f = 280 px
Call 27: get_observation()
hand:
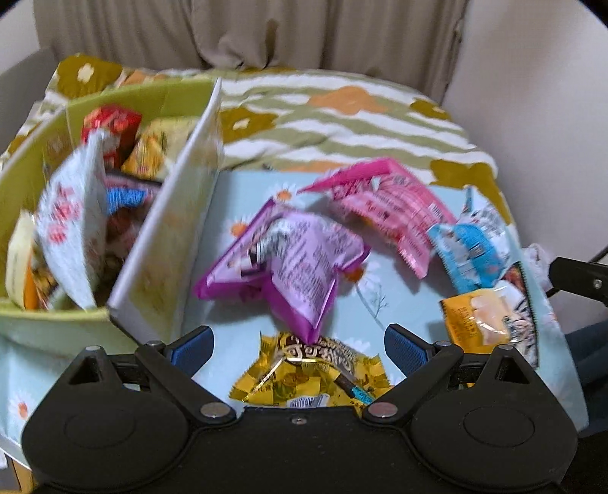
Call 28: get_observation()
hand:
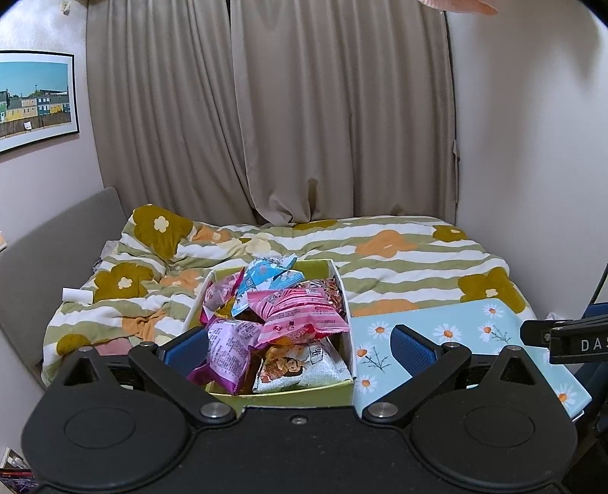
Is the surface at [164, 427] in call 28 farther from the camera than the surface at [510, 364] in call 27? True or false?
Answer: false
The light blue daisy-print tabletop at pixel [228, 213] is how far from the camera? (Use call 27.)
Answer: 12.8in
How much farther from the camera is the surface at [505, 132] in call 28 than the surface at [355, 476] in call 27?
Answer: 36.2in
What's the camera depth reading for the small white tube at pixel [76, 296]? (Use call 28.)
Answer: 33.0in
